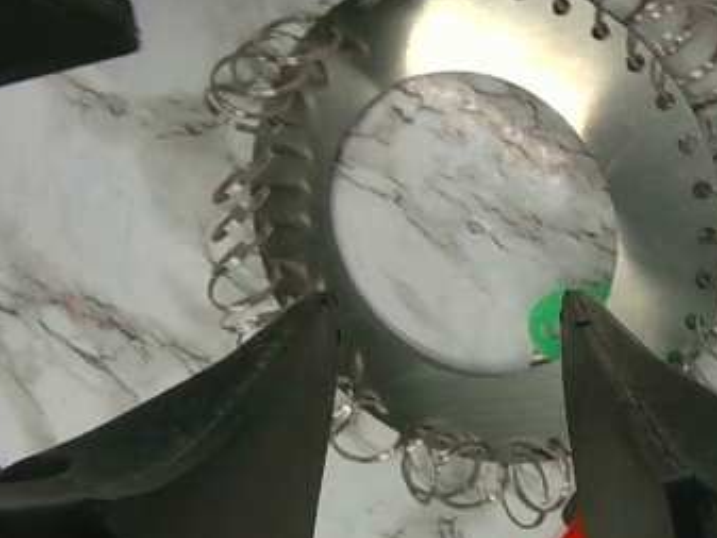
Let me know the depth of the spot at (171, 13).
255 mm
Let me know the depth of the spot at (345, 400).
269 mm
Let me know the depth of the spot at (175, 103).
266 mm
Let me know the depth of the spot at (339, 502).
286 mm
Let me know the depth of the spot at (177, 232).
282 mm
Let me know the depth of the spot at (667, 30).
188 mm
